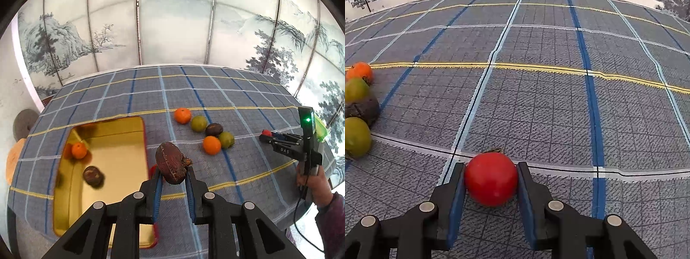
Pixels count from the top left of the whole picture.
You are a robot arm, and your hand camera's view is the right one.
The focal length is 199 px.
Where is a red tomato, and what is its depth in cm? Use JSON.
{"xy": [491, 178], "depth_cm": 10.1}
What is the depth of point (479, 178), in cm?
10.2
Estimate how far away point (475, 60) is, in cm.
22.1
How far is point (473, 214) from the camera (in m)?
0.114
